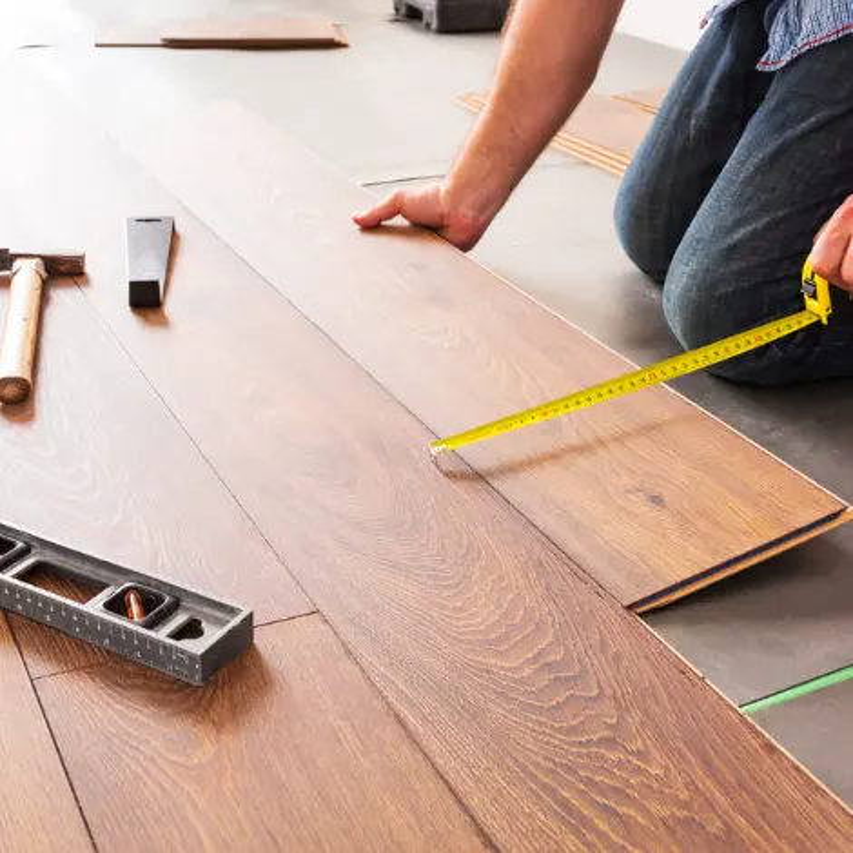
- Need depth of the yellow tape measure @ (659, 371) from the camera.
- It's roughly 71.4 in from the lens.
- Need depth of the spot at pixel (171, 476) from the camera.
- It's roughly 64.8 in from the lens.
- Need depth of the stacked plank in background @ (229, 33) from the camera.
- It's roughly 141.1 in from the lens.
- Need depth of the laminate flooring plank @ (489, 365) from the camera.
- It's roughly 72.9 in from the lens.
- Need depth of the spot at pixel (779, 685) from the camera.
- It's roughly 64.2 in from the lens.
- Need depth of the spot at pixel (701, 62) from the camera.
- It's roughly 88.9 in from the lens.
